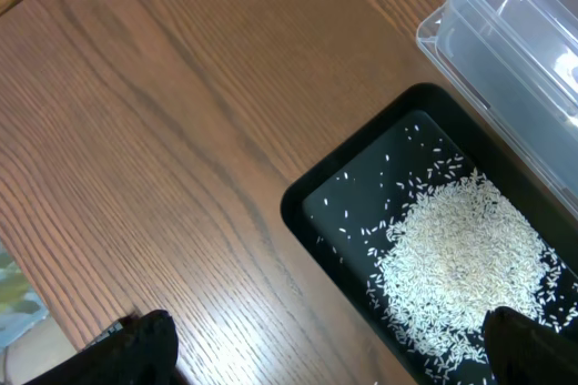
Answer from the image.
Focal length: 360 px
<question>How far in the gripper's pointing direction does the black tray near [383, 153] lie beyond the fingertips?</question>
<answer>~26.8 cm</answer>
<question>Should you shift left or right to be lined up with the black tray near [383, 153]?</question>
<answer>Right</answer>
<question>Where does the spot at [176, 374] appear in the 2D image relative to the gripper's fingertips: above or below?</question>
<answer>Below</answer>
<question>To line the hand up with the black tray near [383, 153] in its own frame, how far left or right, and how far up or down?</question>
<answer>Right: 5.5 cm, down: 4.3 cm</answer>
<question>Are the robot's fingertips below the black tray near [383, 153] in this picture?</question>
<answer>Yes</answer>
